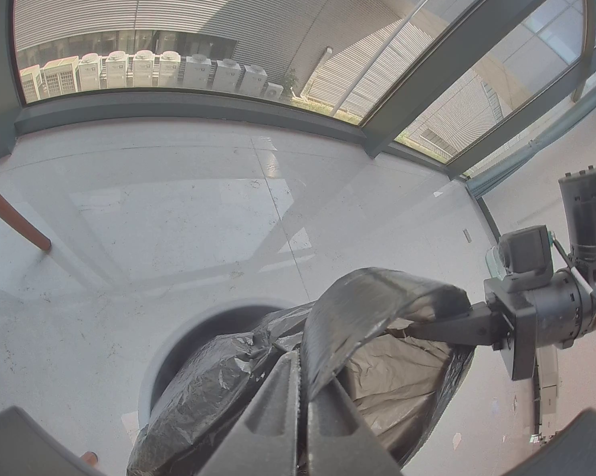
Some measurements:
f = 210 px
**Question:** Nearer to camera: the point at (249, 312), or the point at (282, 257)?
**Answer:** the point at (249, 312)

**Question:** Based on this photo, what's the distance between the point at (122, 280) and the point at (409, 242)?
**Answer:** 100.3 cm

**Question:** does the point at (137, 324) sit closer to the lens than the point at (237, 101) does
**Answer:** yes

**Question:** How far off is the point at (409, 242) from whoever took this picture?
**Answer:** 86.3 cm

**Question:** need distance the point at (249, 312) to the point at (237, 101)
**Answer:** 72.6 cm

**Question:** Judging by depth only, is the point at (122, 280) nearer to the viewer than the point at (461, 151)?
**Answer:** yes

**Question:** Compute the norm of the vector from the point at (137, 324) to the point at (461, 151).
**Answer:** 250.3 cm

